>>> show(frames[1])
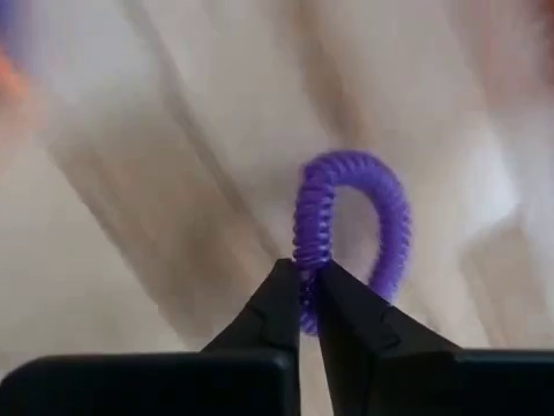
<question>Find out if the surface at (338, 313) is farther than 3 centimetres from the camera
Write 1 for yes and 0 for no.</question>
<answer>1</answer>
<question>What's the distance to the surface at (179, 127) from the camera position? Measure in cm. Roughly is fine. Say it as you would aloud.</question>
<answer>Eleven centimetres.</answer>
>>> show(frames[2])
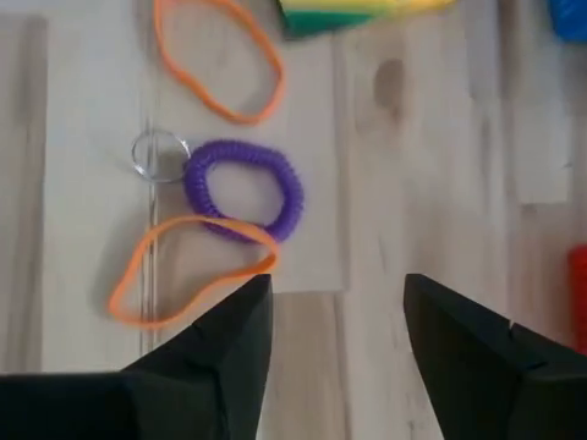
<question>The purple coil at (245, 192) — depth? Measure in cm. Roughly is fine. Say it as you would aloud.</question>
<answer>Eighteen centimetres.</answer>
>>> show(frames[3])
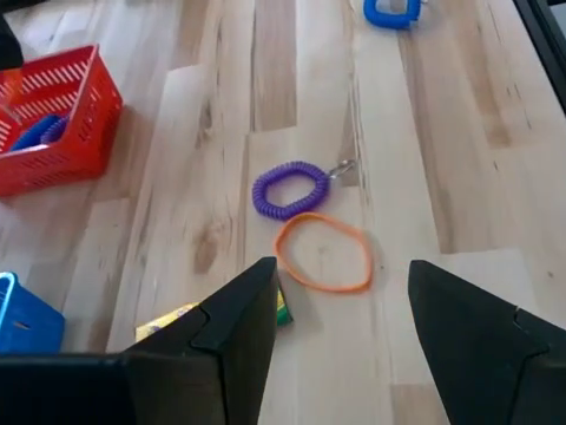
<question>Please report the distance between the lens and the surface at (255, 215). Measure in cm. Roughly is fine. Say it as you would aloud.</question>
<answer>Twenty-seven centimetres.</answer>
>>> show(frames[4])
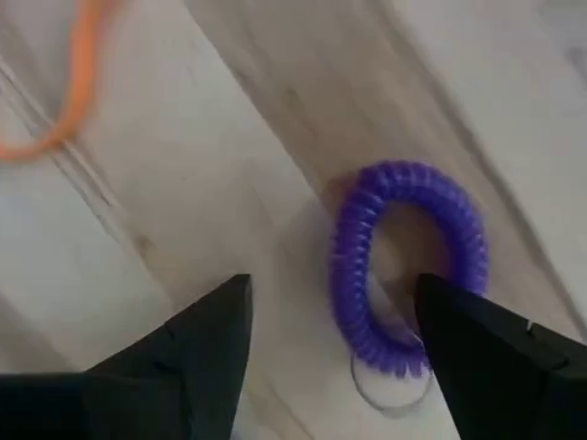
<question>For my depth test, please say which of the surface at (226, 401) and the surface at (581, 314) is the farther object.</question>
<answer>The surface at (581, 314).</answer>
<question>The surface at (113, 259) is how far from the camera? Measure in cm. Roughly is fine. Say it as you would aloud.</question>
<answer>Eleven centimetres.</answer>
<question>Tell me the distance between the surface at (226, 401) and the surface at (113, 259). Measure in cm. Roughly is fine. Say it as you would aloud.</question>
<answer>Five centimetres.</answer>
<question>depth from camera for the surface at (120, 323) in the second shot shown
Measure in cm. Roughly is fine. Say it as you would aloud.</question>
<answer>Seventeen centimetres.</answer>
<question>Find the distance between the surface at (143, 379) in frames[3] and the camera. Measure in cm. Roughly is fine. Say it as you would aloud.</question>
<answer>Four centimetres.</answer>
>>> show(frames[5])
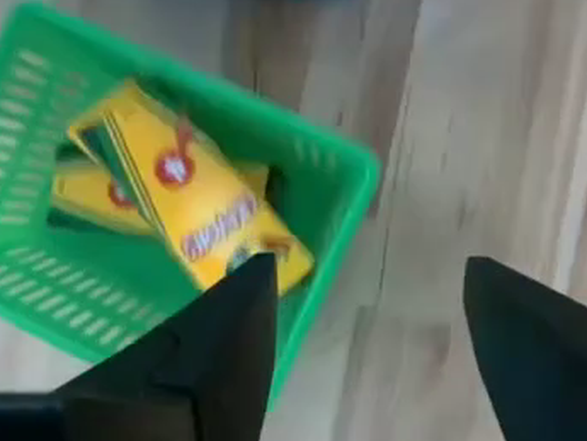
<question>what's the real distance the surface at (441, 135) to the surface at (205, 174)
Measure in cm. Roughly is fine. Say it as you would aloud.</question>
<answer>Eleven centimetres.</answer>
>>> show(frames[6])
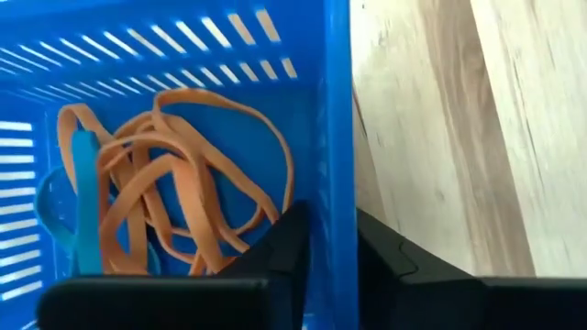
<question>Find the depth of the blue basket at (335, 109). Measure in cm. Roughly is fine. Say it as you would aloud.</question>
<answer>Six centimetres.</answer>
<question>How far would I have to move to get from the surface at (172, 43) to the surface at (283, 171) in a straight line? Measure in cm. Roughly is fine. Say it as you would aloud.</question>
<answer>Six centimetres.</answer>
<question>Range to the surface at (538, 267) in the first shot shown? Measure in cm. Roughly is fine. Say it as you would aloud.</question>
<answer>Fifteen centimetres.</answer>
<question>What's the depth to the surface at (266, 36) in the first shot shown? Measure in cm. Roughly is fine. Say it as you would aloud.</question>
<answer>Eleven centimetres.</answer>
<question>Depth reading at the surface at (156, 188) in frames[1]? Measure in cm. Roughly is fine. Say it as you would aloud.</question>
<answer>Eleven centimetres.</answer>
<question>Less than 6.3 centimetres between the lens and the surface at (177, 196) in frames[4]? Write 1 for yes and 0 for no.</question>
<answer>0</answer>
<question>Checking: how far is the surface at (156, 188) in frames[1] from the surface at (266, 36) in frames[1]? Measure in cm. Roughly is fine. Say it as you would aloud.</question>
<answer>Six centimetres.</answer>
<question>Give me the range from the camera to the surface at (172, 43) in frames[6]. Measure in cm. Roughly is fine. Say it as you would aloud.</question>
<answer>Nine centimetres.</answer>
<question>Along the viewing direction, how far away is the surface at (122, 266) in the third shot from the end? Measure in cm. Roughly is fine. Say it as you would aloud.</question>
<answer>Eleven centimetres.</answer>
